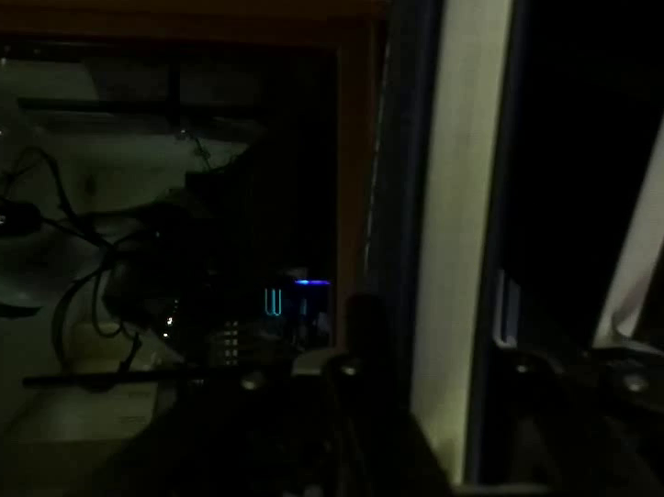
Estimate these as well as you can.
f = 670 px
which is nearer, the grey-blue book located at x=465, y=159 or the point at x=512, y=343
the grey-blue book located at x=465, y=159
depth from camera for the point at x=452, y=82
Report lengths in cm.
12.9 centimetres
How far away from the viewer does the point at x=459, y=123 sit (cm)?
13.0 centimetres
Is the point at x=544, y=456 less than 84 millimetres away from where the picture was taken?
nope
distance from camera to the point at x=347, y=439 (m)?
0.098 metres
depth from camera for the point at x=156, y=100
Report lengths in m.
1.610 metres
